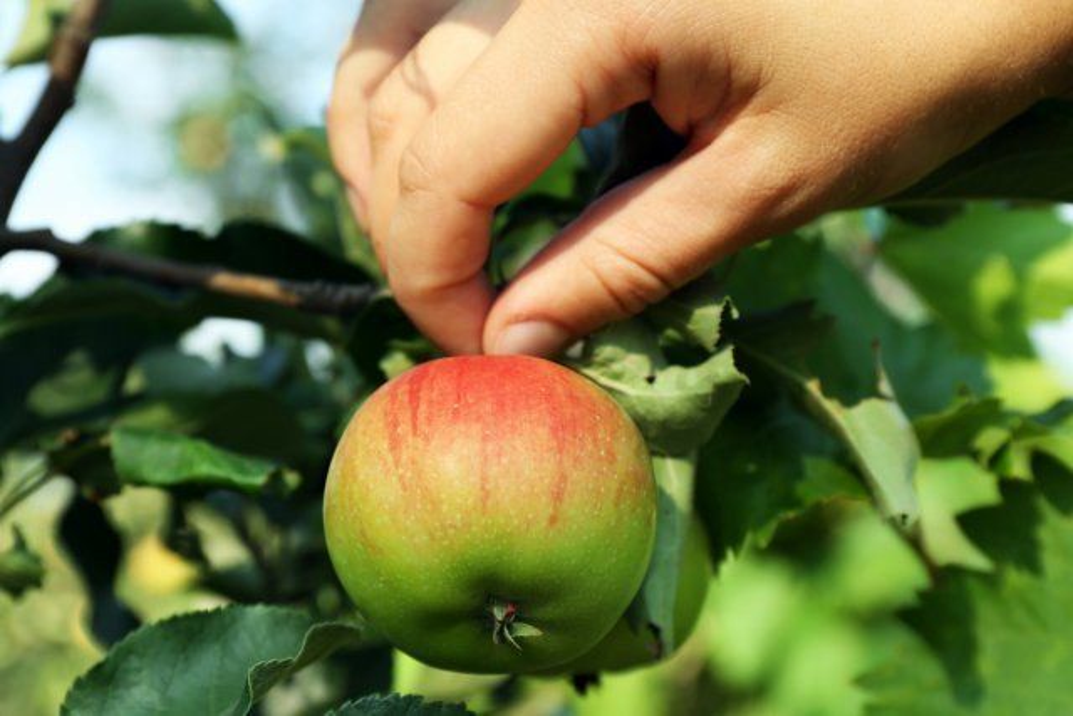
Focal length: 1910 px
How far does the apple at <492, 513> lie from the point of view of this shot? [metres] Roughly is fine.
0.39 metres.
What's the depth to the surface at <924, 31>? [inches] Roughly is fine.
16 inches.
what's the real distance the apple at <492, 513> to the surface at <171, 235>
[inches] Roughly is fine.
8 inches.
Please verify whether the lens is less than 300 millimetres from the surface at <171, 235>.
Nope.
